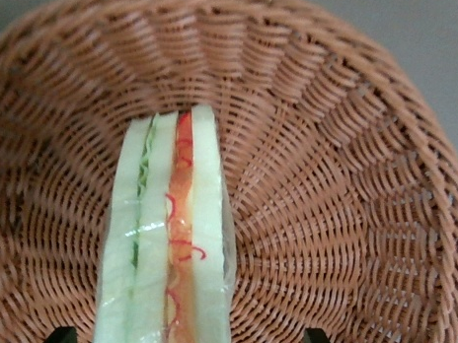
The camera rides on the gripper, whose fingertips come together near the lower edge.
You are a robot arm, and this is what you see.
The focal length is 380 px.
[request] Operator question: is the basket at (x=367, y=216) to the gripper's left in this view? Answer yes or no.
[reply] No.
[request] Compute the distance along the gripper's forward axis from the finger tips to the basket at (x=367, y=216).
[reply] 7.3cm.
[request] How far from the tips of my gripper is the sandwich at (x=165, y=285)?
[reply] 3.2cm, roughly.
